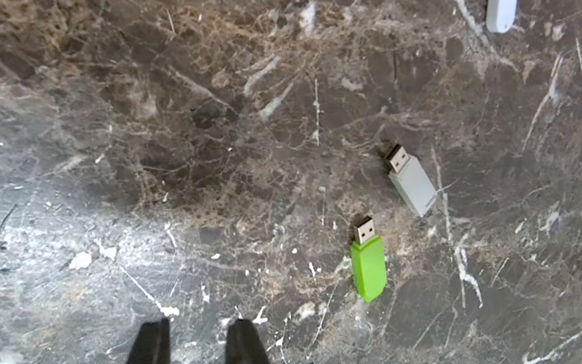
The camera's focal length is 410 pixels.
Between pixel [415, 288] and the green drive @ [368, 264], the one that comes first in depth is the green drive @ [368, 264].
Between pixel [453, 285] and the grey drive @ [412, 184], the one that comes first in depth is the grey drive @ [412, 184].
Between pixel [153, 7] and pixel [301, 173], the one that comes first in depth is pixel [153, 7].
